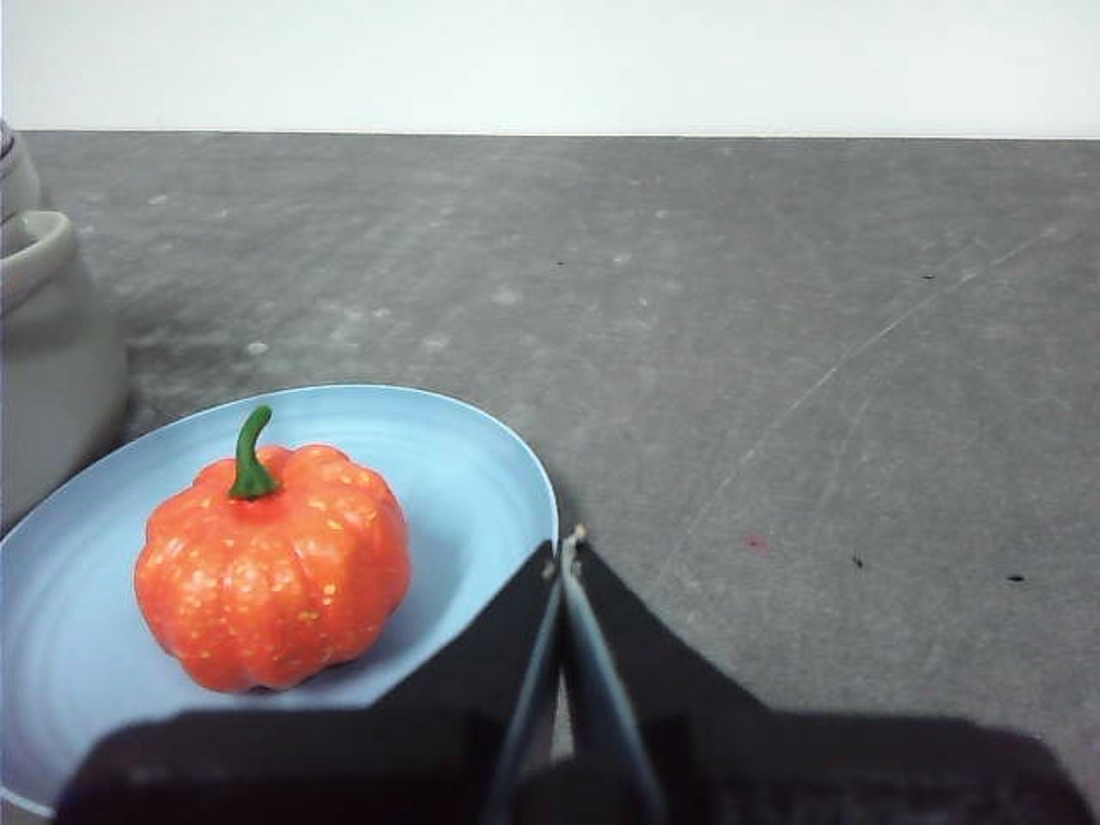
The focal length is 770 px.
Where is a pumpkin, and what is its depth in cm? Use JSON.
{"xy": [274, 568], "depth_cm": 22.3}
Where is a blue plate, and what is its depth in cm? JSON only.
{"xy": [463, 475], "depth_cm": 32.6}
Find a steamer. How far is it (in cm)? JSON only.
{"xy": [48, 353], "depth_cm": 28.7}
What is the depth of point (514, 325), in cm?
44.4
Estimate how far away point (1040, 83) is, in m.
0.647
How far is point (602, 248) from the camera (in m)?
0.527
